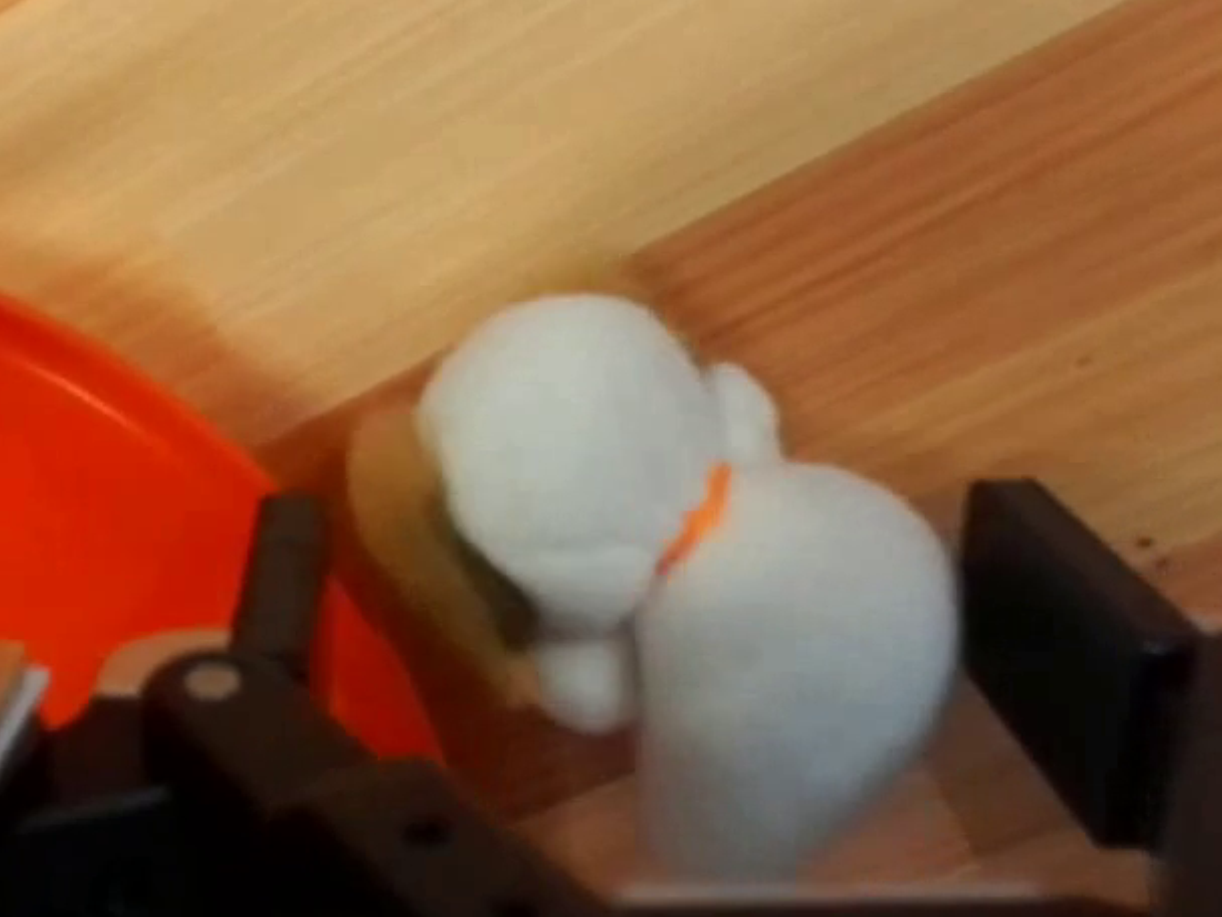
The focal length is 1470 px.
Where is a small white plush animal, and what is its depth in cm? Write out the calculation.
Pixel: (736, 576)
Endpoints: (459, 348), (881, 786)
Span in the image = √((881 − 459)² + (786 − 348)²) = 608 px
True span ≈ 6.1 cm
Distance = focal length × true span ÷ span in the image = 1470 × 6.1 ÷ 608 = 14.7 cm
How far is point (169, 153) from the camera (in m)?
0.173
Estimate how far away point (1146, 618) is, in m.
0.129
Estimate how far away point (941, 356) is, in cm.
16.7
